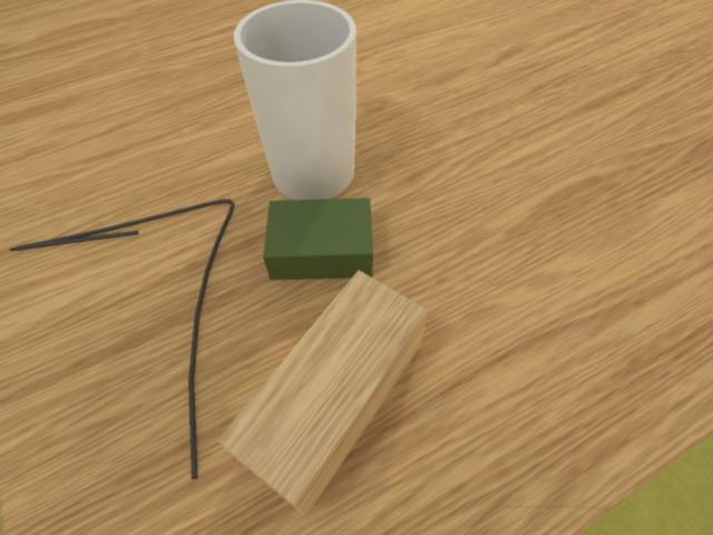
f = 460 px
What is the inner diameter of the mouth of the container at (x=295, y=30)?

Around 6.1 cm.

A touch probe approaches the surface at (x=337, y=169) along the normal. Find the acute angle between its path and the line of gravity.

Around 87°.

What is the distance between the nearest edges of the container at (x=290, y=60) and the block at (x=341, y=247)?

Around 2.0 cm.

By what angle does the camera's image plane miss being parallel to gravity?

Around 56°.

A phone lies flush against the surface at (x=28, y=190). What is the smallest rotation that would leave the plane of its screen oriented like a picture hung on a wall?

Around 90°.

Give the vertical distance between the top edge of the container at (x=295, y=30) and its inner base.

Around 10.4 cm.

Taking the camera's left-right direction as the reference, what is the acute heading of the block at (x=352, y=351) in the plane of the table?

Around 55°.

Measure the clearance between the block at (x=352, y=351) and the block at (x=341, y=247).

Around 2.2 cm.

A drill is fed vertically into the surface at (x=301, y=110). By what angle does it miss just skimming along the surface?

Around 1°.

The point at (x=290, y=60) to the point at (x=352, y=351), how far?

Around 20.0 cm.

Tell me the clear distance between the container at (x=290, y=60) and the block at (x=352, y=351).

Around 9.1 cm.

